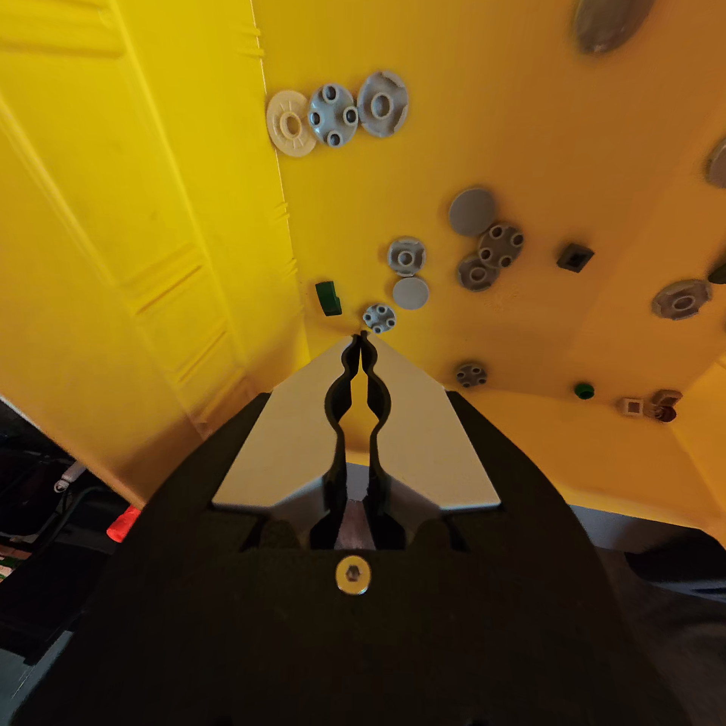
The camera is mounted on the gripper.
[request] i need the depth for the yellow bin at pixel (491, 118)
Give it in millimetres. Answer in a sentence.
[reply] From the lens, the yellow bin at pixel (491, 118) is about 92 mm away.
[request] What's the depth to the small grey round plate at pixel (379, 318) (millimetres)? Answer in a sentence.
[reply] The estimated depth of the small grey round plate at pixel (379, 318) from the camera is 145 mm.
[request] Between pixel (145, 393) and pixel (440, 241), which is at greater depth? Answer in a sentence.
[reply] Seen from the camera, of pixel (145, 393) and pixel (440, 241) the further one is pixel (440, 241).
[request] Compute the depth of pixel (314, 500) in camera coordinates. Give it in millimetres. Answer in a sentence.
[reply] Relative to the camera, pixel (314, 500) sits at a depth of 70 mm.
